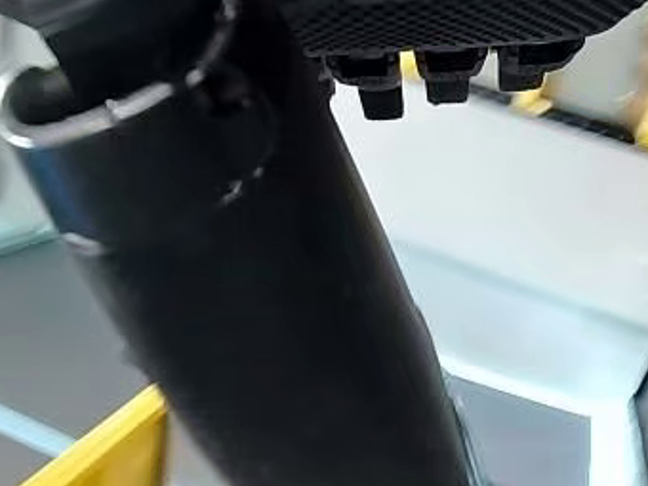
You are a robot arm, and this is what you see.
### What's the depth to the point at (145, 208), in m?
~0.063 m

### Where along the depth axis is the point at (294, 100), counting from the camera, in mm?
~66 mm

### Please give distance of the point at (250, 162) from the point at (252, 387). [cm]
~2.7 cm

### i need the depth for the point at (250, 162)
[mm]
~65 mm

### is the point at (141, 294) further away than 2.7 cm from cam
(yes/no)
yes

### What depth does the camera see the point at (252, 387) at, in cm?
~7.1 cm

